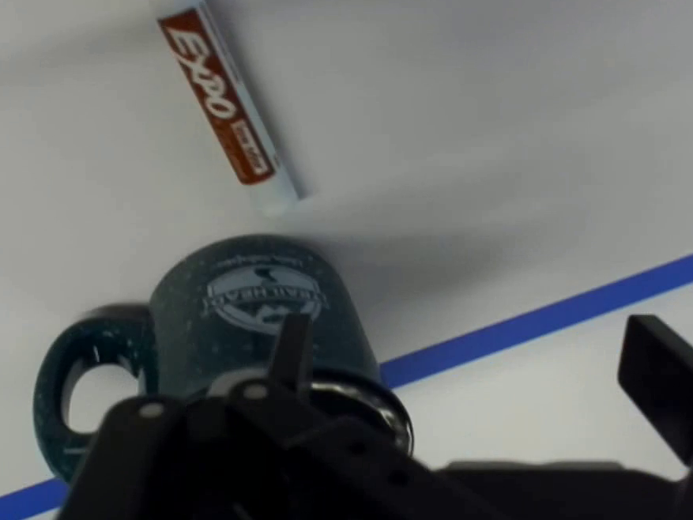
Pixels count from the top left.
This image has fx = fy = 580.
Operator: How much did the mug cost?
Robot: Can't tell from the photo.
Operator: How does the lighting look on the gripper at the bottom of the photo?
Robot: Dim, with the gripper mostly dark.
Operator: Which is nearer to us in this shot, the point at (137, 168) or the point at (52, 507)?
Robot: the point at (137, 168)
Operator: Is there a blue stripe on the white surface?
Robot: Yes, a blue stripe runs diagonally across the white surface.
